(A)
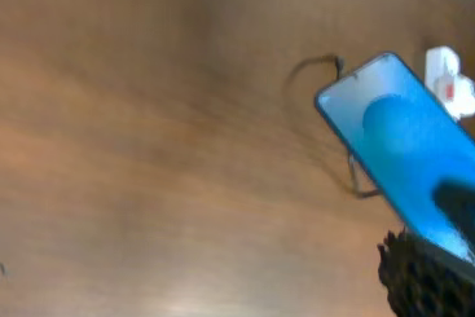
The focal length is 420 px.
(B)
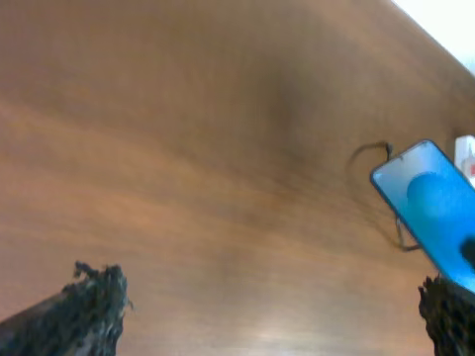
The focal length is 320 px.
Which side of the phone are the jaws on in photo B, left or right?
left
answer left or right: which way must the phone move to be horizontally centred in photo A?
left
